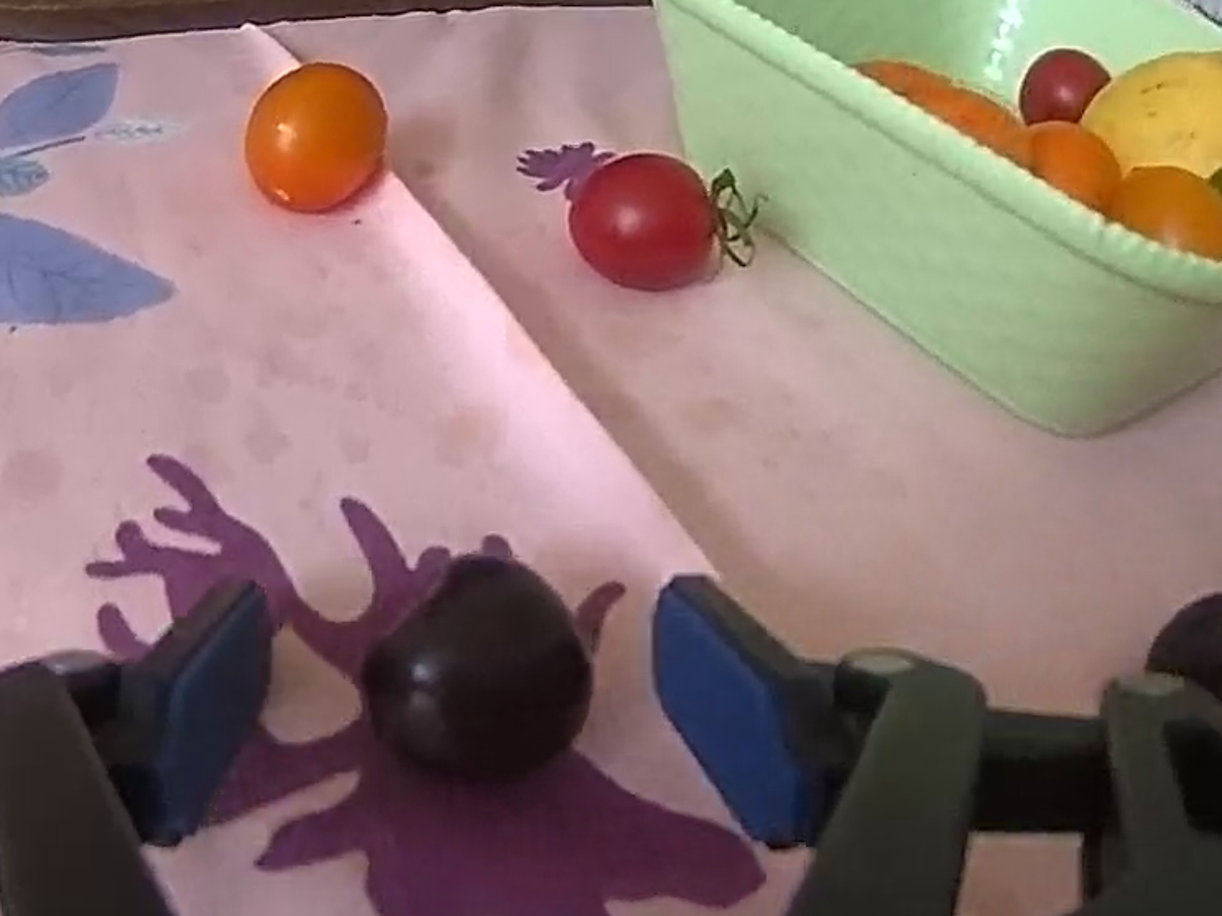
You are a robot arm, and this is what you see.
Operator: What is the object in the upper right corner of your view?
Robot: It is a pale green plastic container with fruit or vegetables in it.
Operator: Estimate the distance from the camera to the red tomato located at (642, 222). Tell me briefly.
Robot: Close to 23.8 cm.
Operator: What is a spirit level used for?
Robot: It is used to check whether a surface is perfectly horizontal or vertical.
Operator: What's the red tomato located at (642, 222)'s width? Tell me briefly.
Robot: 3.1 cm, roughly.
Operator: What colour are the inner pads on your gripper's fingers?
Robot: Dark blue.
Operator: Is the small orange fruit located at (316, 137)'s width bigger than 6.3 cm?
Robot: No
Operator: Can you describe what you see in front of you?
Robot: My gripper is open around a dark, round fruit or vegetable on a pink cloth printed with purple and blue shapes. Farther back, an orange tomato-like fruit and a red tomato with a green stem lie on the cloth. At the upper right, a pale green container holds more red, orange and yellow produce.
